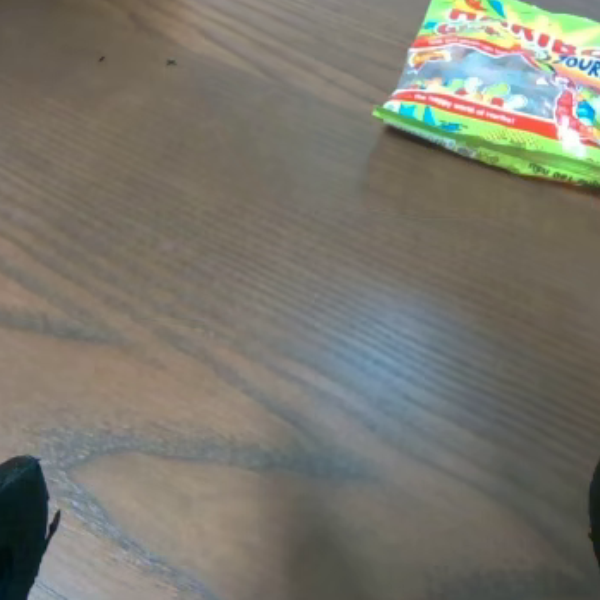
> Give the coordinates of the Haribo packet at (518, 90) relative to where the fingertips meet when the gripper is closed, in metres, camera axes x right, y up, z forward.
(0.111, 0.143, 0.199)
